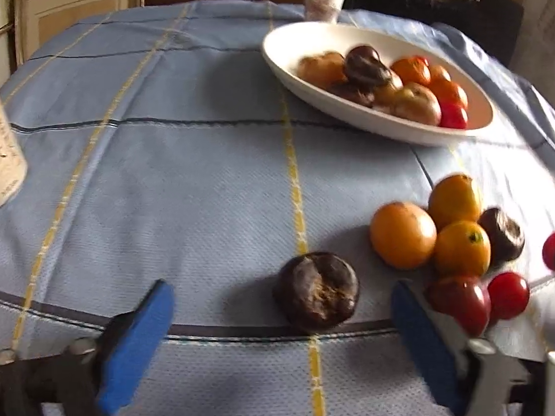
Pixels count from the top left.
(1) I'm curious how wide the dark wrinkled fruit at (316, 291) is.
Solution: approx. 3.9 centimeters
